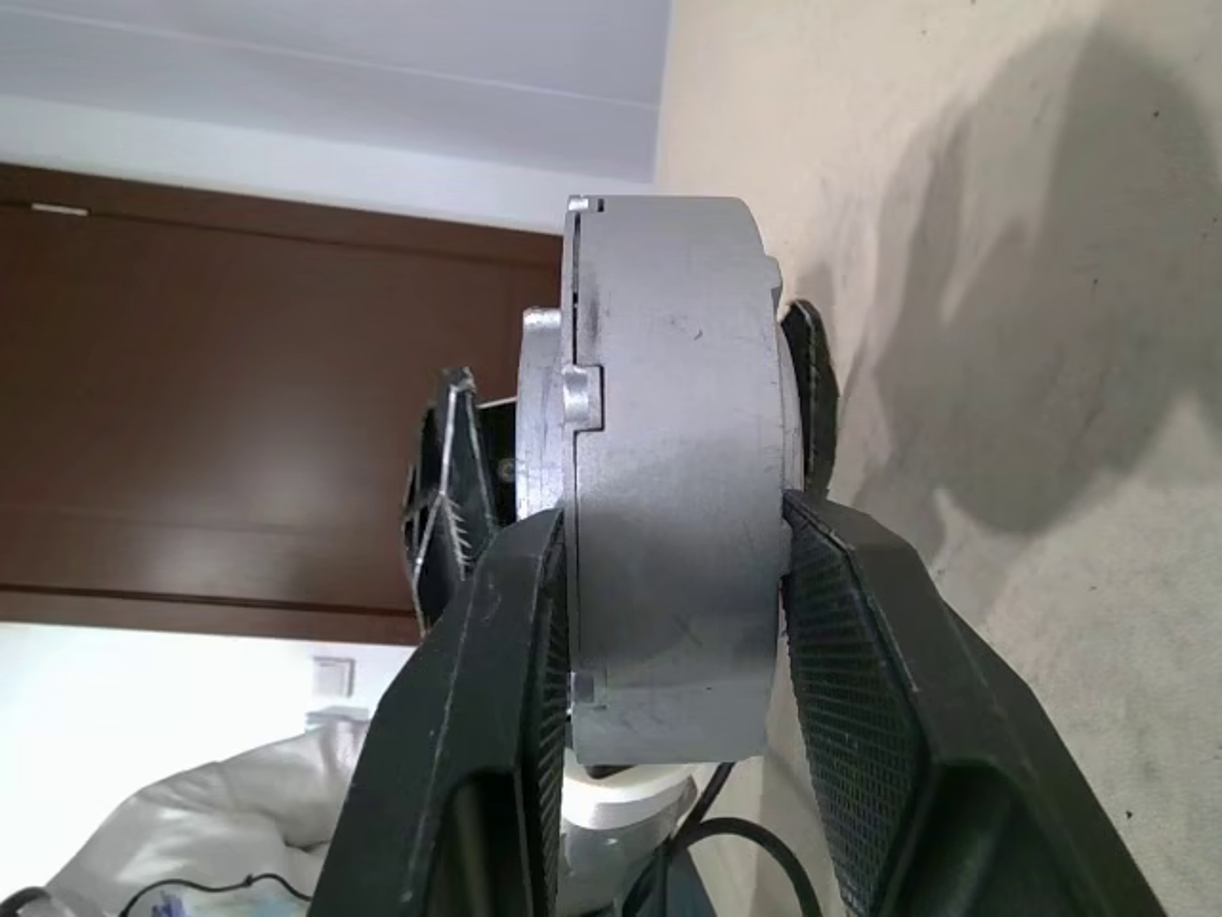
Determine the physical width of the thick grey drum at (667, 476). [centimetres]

4.0 centimetres

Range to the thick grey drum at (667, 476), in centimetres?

9.1 centimetres

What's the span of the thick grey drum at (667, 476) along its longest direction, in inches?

3.2 inches

